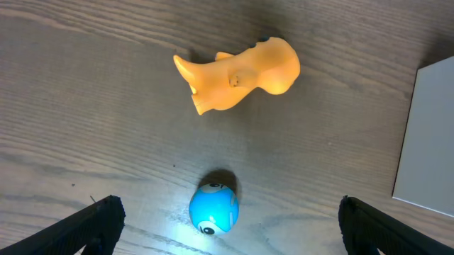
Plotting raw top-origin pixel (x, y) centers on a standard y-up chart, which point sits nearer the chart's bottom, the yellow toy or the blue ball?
the yellow toy
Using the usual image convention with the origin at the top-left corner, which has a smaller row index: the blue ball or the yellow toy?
the yellow toy
